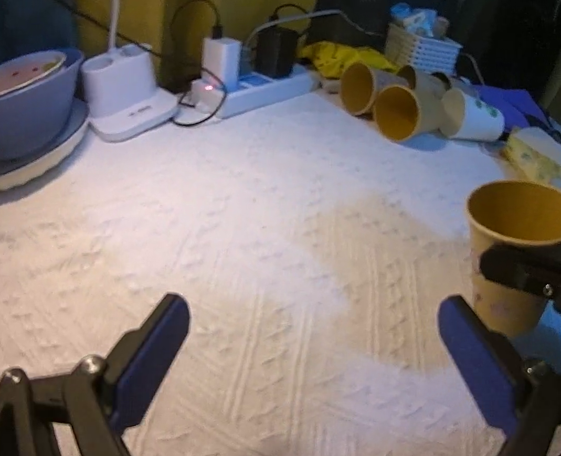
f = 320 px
How far is the spot at pixel [172, 27] from me, looking through this camera?
Answer:
325 millimeters
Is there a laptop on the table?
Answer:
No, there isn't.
Can you tell me which is farther away, the spot at pixel [240, 40] or the spot at pixel [210, 452]?
Answer:
The spot at pixel [240, 40]
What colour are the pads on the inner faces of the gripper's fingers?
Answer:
The pads are dark blue.
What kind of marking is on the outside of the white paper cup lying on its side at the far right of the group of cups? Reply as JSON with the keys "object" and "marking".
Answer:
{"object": "white paper cup", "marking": "green printed design"}
